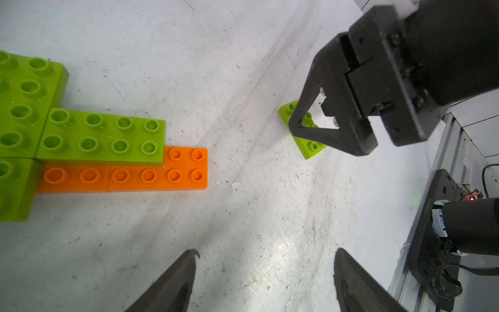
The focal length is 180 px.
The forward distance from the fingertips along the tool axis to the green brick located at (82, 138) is 0.036m.
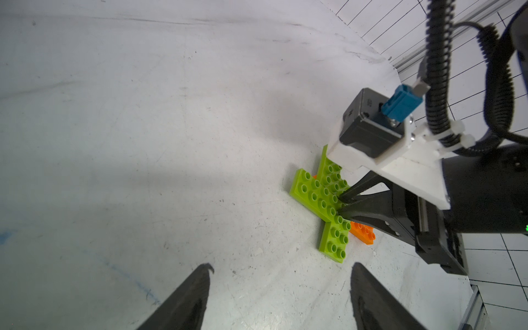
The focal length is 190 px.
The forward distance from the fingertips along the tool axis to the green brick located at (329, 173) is 0.146m.
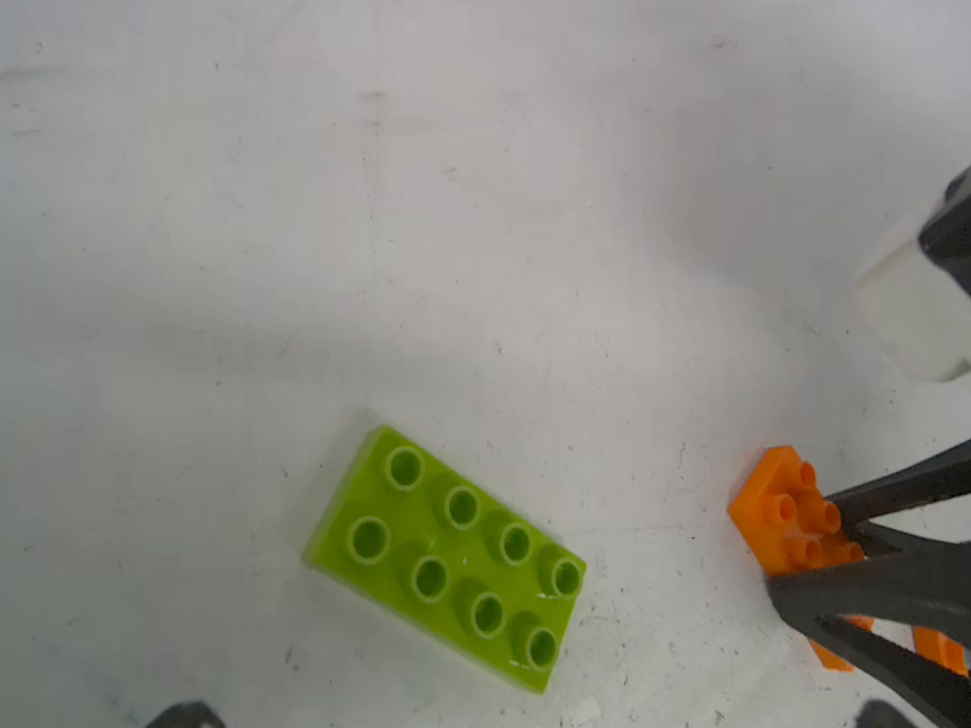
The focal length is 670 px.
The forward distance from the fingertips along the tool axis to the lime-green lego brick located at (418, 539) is 0.053m.
